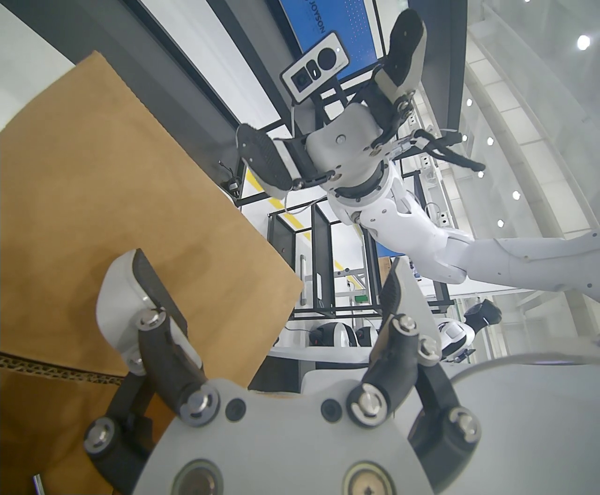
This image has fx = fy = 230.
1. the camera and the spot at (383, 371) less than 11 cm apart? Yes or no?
Yes
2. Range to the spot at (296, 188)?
Depth: 17.9 cm.
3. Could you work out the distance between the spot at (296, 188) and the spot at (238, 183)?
I get 70.5 cm.
